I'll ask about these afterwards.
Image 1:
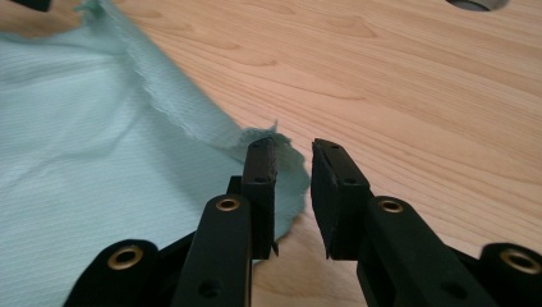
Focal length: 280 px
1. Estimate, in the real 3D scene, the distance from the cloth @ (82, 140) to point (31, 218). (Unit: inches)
About 1.9 inches apart.
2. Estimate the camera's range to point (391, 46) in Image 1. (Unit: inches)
Roughly 7.6 inches from the viewpoint.
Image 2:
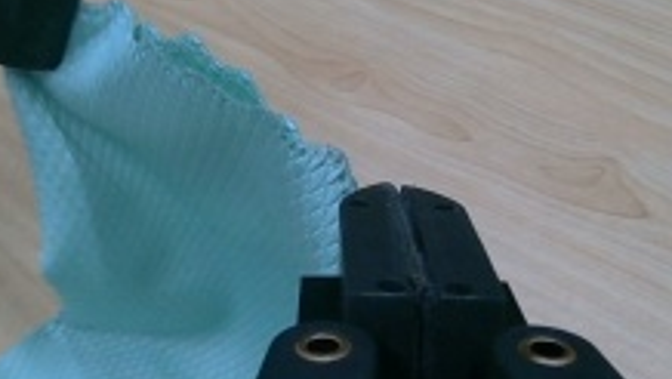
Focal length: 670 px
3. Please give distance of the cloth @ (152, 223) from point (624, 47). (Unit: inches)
~8.2 inches
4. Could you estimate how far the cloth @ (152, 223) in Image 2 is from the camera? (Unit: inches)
6.7 inches or so.
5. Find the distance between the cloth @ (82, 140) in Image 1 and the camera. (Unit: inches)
I'd estimate 6.5 inches.
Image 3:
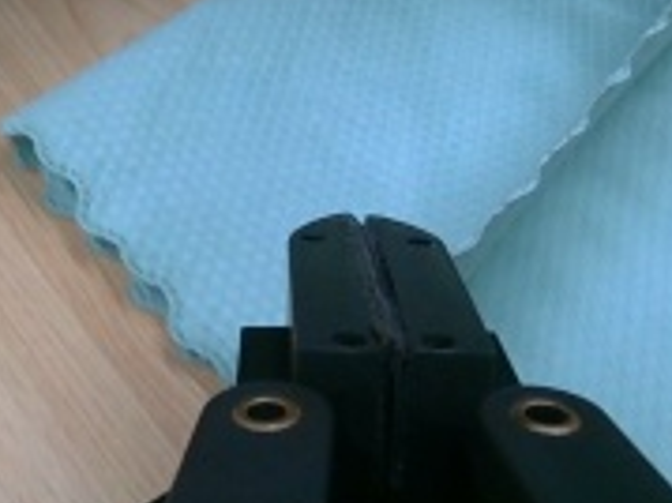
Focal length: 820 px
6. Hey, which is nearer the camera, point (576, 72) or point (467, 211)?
Going with point (467, 211).
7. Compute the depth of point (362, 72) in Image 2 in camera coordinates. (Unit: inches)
Approximately 11.2 inches.
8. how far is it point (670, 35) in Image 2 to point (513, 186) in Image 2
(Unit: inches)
I get 4.3 inches.
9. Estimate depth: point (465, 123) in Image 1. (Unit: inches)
It's roughly 6.1 inches from the lens.
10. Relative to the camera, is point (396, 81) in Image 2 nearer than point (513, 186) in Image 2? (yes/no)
No.
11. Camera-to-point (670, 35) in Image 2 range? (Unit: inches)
About 11.0 inches.
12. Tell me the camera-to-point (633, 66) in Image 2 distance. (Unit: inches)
Somewhere near 10.6 inches.
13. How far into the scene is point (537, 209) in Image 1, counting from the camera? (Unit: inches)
It's 5.0 inches away.
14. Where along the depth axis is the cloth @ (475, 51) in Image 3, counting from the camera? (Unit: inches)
Estimated at 7.0 inches.
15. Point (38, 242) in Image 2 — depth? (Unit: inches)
That's 9.5 inches.
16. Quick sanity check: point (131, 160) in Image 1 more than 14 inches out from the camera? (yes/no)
No.
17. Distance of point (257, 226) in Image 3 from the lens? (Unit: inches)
That's 5.7 inches.
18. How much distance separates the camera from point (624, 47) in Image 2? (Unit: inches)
Point (624, 47) in Image 2 sits about 10.9 inches away.
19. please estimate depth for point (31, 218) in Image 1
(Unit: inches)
Maybe 5.5 inches.
